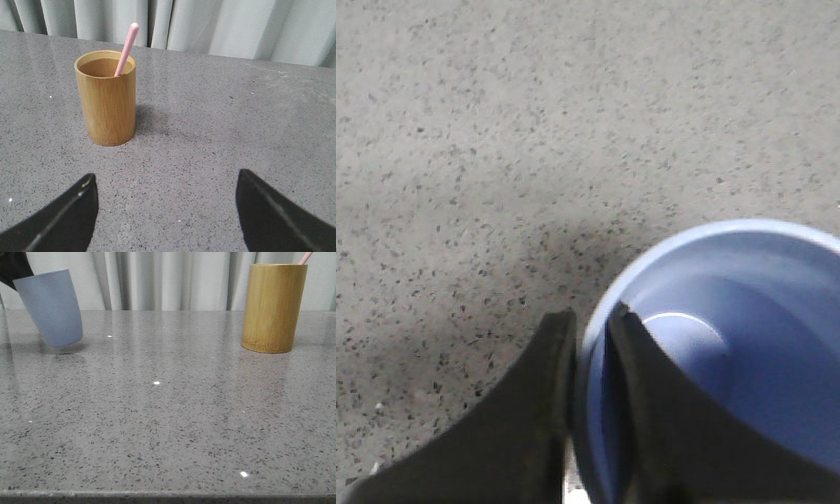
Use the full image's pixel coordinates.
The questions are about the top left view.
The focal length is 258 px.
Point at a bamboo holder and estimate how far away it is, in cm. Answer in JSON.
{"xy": [106, 97], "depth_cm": 34.7}
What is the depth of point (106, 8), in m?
0.682
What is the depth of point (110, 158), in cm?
39.5
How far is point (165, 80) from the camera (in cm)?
58.2
